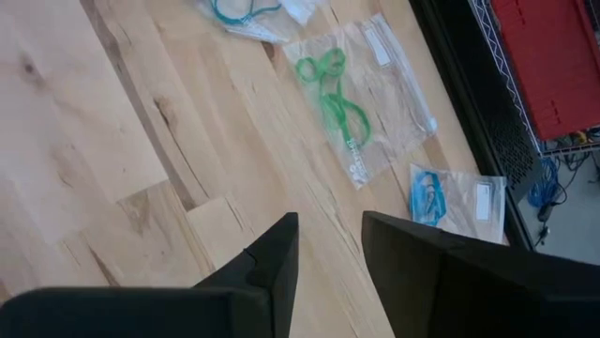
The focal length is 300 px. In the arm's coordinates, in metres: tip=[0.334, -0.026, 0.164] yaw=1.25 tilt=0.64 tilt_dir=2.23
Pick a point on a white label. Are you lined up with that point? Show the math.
White label: at (484, 188)
Spot straight below the gripper: (237, 220)
Offset right in the image ≈ 0.321 m
Offset up in the image ≈ 0.043 m
Image right, in the arm's axes = (cos(yaw), sin(yaw)) = (cos(1.25), sin(1.25)) = (0.315, 0.949)
Image up, in the arm's axes = (-sin(yaw), cos(yaw)) = (-0.949, 0.315)
Move = offset right × image right + offset up × image up = 0.321 × (0.315, 0.949) + 0.043 × (-0.949, 0.315) = (0.060, 0.318) m
Target = tip + move = (0.334, -0.026) + (0.060, 0.318) = (0.394, 0.292) m
Length of the move = √(0.060² + 0.318²) = 0.324 m
Lined up (within 0.02 m)? 0.324 ≥ 0.02, so no
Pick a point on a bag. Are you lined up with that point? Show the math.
Bag: at (354, 76)
Spot straight below the gripper: (237, 220)
Offset right in the image ≈ 0.124 m
Offset up in the image ≈ 0.159 m
Image right, in the arm's axes = (cos(yaw), sin(yaw)) = (cos(1.25), sin(1.25)) = (0.315, 0.949)
Image up, in the arm's axes = (-sin(yaw), cos(yaw)) = (-0.949, 0.315)
Move = offset right × image right + offset up × image up = 0.124 × (0.315, 0.949) + 0.159 × (-0.949, 0.315) = (-0.112, 0.168) m
Target = tip + move = (0.334, -0.026) + (-0.112, 0.168) = (0.222, 0.142) m
Length of the move = √((-0.112)² + 0.168²) = 0.202 m
Lined up (within 0.02 m)? 0.202 ≥ 0.02, so no
